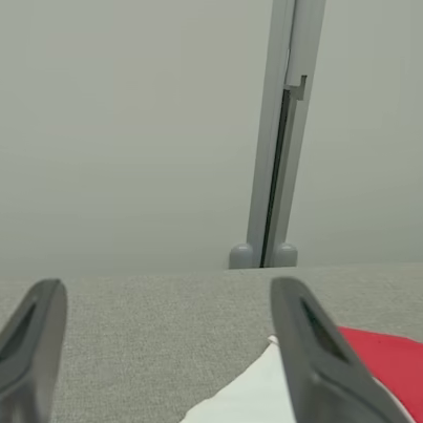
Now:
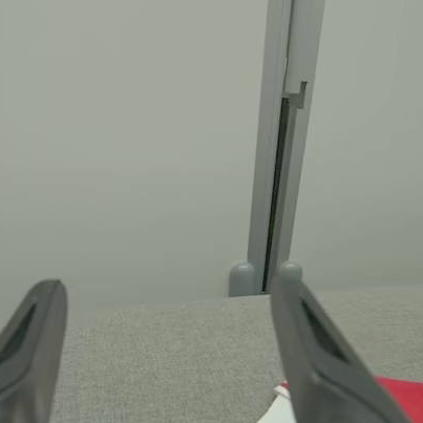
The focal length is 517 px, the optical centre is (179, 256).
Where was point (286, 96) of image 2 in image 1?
[287, 88]
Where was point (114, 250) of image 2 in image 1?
[123, 228]
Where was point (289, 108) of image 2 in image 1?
[289, 100]
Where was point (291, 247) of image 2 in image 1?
[288, 226]
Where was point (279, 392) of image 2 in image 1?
[272, 341]
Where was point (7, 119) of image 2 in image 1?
[28, 102]
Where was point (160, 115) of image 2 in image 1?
[169, 103]
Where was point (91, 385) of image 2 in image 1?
[112, 333]
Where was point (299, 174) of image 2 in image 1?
[297, 161]
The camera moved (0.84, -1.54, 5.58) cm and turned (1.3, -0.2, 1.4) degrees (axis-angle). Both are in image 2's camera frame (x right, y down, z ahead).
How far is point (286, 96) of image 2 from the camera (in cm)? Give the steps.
In image 1: (287, 88)
Lens distortion: small
With the camera's turn undone = (287, 88) rotated by (-1.3, 0.2, -1.4) degrees = (284, 98)
Disparity in x = 284 - 286 = -2 px, too small to triangulate
Estimated depth ≈ 69.4 cm
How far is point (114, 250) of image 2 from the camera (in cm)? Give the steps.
In image 1: (123, 228)
Lens distortion: small
With the camera's turn undone = (123, 228) rotated by (-1.3, 0.2, -1.4) degrees = (124, 241)
Disparity in x = 124 - 114 = 10 px
Pixels from centre = 124 - 179 = -55 px
Depth = (focal length * move right - pixels from centre * move ahead) / disparity = (517 * 0.84 - (-55) * 5.58) / 10 = (434.28 - (-306.9)) / 10 = 741.18 / 10 = 74.1 cm
